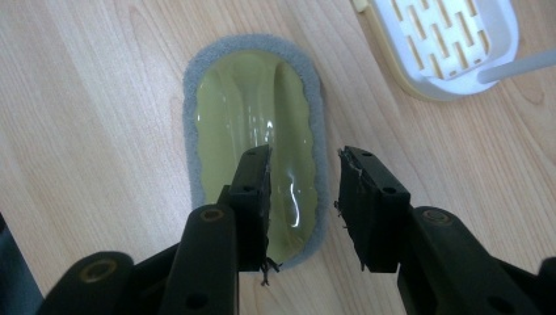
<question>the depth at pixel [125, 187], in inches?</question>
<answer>Roughly 7.0 in.</answer>
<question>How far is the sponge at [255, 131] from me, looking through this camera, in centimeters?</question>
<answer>Roughly 13.8 cm.</answer>
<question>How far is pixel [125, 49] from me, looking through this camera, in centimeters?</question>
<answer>Roughly 17.4 cm.</answer>
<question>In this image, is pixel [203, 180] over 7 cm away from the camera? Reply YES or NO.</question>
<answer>YES.</answer>
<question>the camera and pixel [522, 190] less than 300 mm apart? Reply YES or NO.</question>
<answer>YES.</answer>
